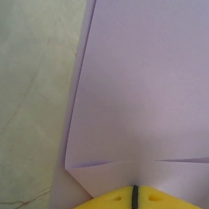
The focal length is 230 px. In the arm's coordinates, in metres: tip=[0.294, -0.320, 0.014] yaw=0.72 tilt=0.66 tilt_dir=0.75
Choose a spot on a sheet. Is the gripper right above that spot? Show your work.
Sheet: pixel (170, 77)
Going straight down, the gripper lands at: (131, 196)
Error right in the image ≈ 0.017 m
Error up in the image ≈ 0.048 m
Image right, in the arm's axes = (cos(yaw), sin(yaw)) = (cos(0.72), sin(0.72)) = (0.752, 0.659)
Image up, in the arm's axes = (-sin(yaw), cos(yaw)) = (-0.659, 0.752)
Move = error right × image right + error up × image up = 0.017 × (0.752, 0.659) + 0.048 × (-0.659, 0.752) = (-0.019, 0.047) m
Target = tip + move = (0.294, -0.320) + (-0.019, 0.047) = (0.275, -0.273) m
Distance to move = √((-0.019)² + 0.047²) = 0.051 m
Lined up (within 0.02 m)? 0.051 ≥ 0.02, so no
